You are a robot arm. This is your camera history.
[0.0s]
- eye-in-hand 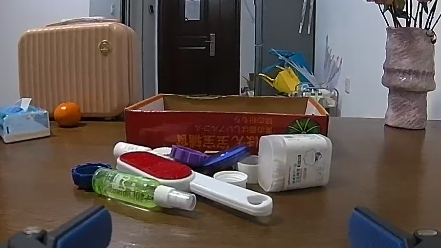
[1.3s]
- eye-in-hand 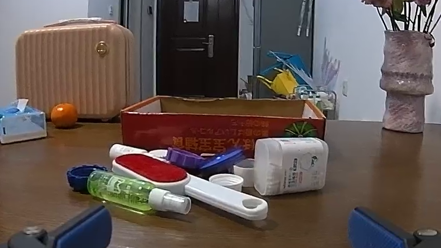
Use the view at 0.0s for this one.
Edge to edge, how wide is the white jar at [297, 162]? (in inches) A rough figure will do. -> 4 in
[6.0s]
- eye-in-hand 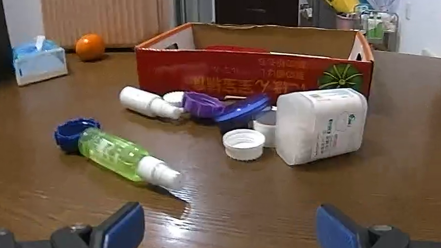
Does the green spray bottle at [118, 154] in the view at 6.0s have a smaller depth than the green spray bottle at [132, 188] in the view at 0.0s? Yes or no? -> Yes
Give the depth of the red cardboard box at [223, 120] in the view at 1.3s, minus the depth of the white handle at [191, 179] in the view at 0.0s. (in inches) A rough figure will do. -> 6 in
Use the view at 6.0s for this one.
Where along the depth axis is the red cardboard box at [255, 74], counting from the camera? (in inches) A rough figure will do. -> 19 in
